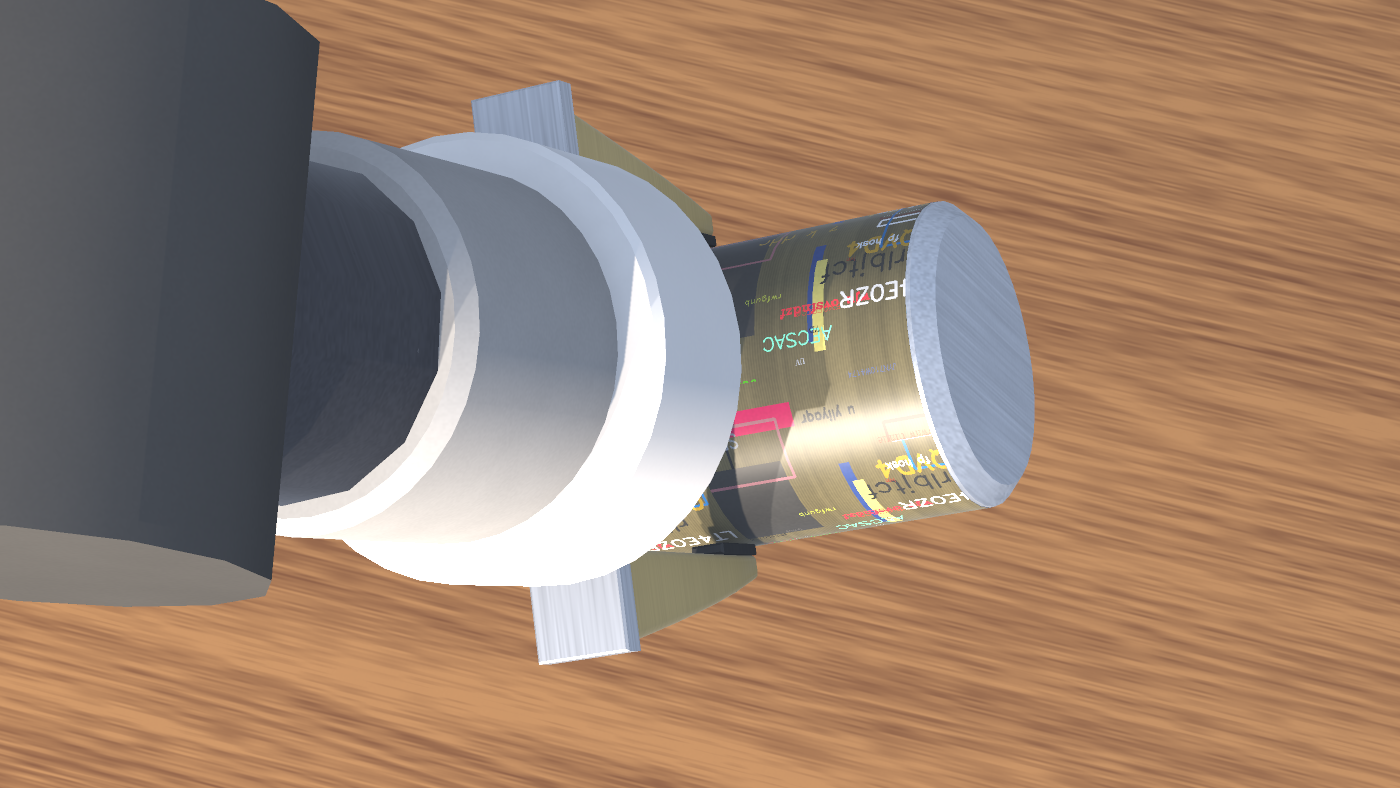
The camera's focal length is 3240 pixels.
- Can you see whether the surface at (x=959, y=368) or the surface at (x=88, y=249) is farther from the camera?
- The surface at (x=959, y=368).
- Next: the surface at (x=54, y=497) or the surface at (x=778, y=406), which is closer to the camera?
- The surface at (x=54, y=497).
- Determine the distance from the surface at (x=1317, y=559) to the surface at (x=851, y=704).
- 131 mm.
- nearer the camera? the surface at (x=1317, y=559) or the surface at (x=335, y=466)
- The surface at (x=335, y=466).
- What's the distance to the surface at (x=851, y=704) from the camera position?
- 866 mm.
